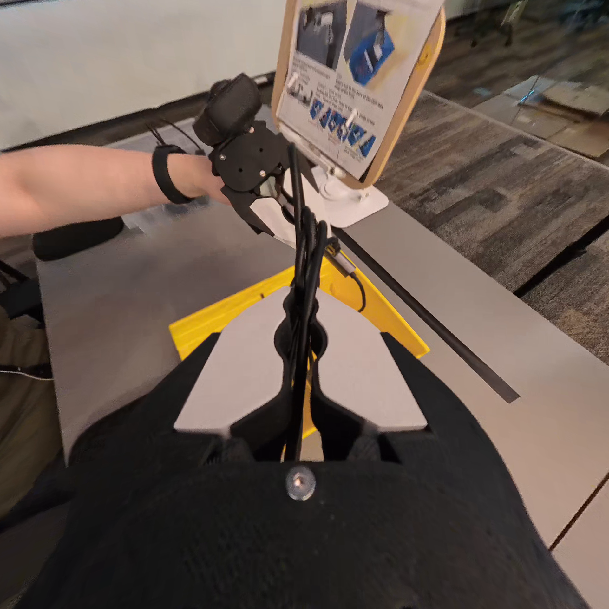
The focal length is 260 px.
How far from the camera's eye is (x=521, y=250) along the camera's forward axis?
4.730 feet

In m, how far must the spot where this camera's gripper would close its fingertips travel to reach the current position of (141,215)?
0.650

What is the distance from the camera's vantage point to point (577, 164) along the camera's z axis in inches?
72.30

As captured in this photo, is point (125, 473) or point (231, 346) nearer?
point (125, 473)

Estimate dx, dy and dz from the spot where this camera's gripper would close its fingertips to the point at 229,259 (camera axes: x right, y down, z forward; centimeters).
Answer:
(-15.9, -8.9, 39.9)

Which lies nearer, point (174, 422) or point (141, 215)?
point (174, 422)

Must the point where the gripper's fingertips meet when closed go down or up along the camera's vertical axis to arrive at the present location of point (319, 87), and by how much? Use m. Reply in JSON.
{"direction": "up", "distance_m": 0.375}

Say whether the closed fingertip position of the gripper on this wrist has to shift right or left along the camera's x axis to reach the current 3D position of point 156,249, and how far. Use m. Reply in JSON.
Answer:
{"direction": "left", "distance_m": 0.326}

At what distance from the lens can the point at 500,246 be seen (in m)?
1.464

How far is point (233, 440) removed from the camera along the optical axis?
6.1 cm

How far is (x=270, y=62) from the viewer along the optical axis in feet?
8.838

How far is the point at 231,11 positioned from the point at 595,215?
3.257 meters

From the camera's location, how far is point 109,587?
0.038 meters

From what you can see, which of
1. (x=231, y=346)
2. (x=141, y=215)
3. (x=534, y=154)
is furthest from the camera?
(x=534, y=154)

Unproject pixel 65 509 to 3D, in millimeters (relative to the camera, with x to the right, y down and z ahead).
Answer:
(-393, 338, 421)

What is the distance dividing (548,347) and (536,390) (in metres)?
0.085

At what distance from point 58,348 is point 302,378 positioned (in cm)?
55.0

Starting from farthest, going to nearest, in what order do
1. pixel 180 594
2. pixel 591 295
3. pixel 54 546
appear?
1. pixel 591 295
2. pixel 54 546
3. pixel 180 594

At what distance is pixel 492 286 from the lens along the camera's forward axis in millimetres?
488

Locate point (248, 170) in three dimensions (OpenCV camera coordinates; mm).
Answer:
(-58, -140, 267)

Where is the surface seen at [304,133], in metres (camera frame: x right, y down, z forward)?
(0.000, -0.334, 0.500)

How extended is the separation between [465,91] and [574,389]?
10.736 ft

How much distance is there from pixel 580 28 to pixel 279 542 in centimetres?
609.7

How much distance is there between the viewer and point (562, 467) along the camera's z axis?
0.340 meters

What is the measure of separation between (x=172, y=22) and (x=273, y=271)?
2.961 metres

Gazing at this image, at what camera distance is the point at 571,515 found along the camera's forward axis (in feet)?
1.033
